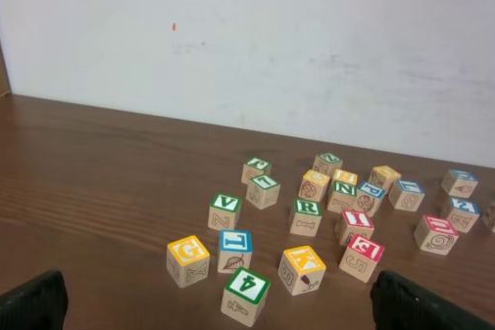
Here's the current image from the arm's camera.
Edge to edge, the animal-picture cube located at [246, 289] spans 0.03 m.
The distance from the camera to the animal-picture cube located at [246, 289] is 0.26 m.
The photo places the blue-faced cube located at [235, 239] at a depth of 0.31 m.
